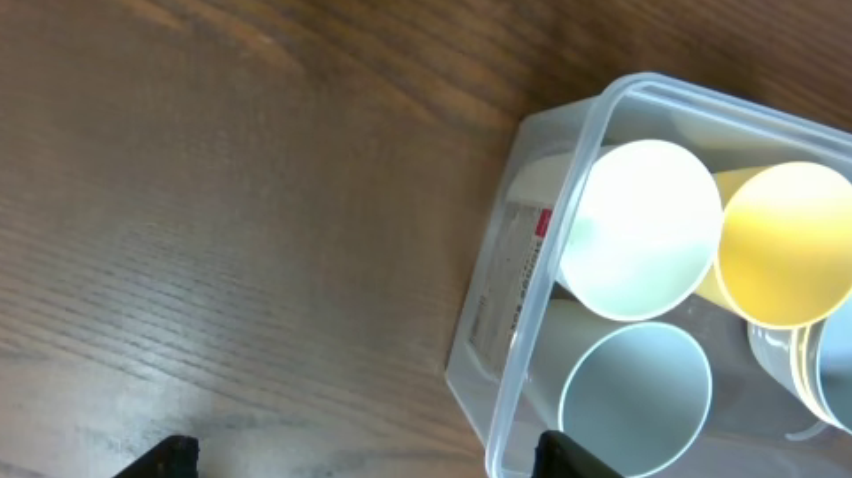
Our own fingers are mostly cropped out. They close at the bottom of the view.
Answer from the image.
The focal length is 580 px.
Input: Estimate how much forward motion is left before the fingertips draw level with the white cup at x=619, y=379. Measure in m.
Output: 0.16 m from the fingertips.
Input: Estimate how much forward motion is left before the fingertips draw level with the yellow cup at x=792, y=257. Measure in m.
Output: 0.17 m from the fingertips.
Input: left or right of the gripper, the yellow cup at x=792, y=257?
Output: Right, that's it.
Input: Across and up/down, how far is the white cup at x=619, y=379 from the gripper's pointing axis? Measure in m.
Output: The sideways and vertical offset from the gripper's axis to the white cup at x=619, y=379 is 0.14 m to the right and 0.11 m down.
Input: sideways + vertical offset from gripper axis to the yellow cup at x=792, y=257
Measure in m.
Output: Move the gripper 0.21 m to the right and 0.05 m down.
